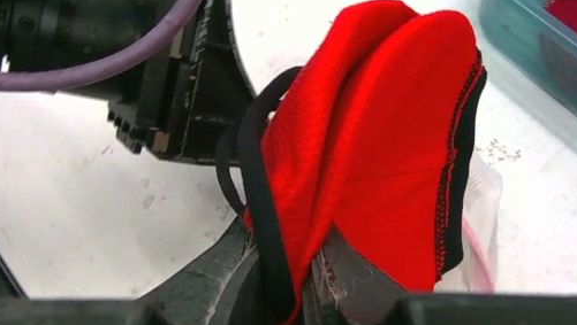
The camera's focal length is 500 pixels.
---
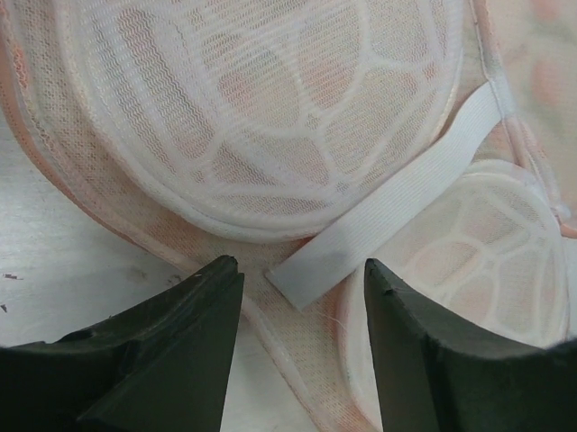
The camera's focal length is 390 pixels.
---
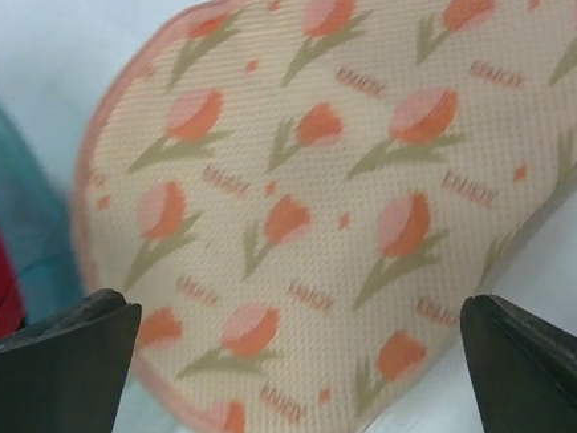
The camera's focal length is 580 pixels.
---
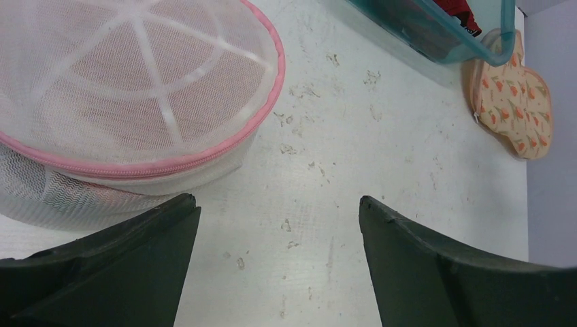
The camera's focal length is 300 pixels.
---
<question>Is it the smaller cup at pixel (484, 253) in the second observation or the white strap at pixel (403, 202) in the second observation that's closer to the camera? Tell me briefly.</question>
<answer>The white strap, by the look of it.</answer>
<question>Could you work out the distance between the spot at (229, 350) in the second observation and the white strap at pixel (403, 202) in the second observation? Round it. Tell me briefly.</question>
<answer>Straight line: 4 inches.</answer>
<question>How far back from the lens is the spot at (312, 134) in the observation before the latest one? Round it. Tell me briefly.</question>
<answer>Approximately 10 inches.</answer>
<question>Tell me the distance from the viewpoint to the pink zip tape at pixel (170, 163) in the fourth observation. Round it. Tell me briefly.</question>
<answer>Roughly 5 inches from the viewpoint.</answer>
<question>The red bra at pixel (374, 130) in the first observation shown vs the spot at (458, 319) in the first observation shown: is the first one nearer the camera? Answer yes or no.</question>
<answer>No</answer>
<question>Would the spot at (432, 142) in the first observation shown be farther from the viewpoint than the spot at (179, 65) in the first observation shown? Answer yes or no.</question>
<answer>No</answer>
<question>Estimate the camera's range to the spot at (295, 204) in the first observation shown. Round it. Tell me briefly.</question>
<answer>Maybe 4 inches.</answer>
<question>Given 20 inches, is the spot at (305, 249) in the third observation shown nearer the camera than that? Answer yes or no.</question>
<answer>Yes</answer>
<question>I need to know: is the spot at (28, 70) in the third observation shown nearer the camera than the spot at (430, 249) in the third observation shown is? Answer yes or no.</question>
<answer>No</answer>
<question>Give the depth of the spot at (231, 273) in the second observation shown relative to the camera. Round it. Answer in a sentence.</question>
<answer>It's 5 inches away.</answer>
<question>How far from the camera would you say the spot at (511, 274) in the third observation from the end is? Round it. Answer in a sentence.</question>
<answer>I'd say 9 inches.</answer>
